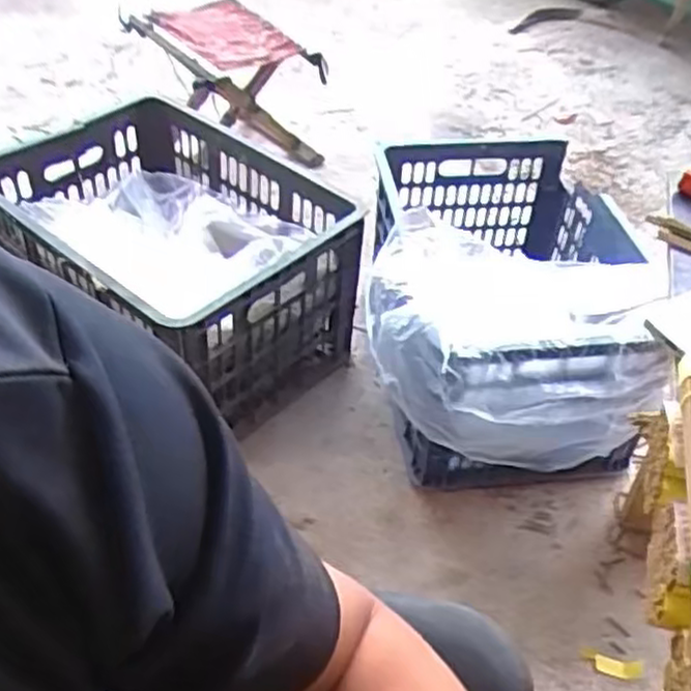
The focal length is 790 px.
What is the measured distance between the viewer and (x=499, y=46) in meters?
2.072

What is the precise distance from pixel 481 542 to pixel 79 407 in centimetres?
88.2

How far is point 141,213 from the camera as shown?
1.256 meters

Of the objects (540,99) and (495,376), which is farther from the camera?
(540,99)

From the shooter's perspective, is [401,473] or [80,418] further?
[401,473]

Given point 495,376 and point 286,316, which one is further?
point 286,316

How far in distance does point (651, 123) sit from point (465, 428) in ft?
3.959

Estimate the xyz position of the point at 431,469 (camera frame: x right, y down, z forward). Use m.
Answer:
(0.118, 0.171, 1.077)

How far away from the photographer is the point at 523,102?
189.6 centimetres

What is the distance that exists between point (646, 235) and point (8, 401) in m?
1.359

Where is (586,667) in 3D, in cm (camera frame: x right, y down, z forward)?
(28.2, 37.7, 91.7)

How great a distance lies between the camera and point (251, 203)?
1261mm

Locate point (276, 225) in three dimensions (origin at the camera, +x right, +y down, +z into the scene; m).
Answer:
(-0.107, -0.186, 1.216)

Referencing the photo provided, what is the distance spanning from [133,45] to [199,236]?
111.4 centimetres

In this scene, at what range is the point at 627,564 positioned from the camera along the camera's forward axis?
1.015 meters

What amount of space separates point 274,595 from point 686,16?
218.0cm

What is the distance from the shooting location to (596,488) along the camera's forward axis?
109.9cm

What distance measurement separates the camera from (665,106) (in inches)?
74.41

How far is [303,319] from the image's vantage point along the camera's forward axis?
1.109 m

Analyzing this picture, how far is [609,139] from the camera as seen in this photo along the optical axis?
1.780 meters

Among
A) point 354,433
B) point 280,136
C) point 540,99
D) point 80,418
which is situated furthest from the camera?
point 540,99

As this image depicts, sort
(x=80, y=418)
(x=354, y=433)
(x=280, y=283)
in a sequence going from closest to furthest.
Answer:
(x=80, y=418) → (x=280, y=283) → (x=354, y=433)

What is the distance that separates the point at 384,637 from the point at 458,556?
66.7cm
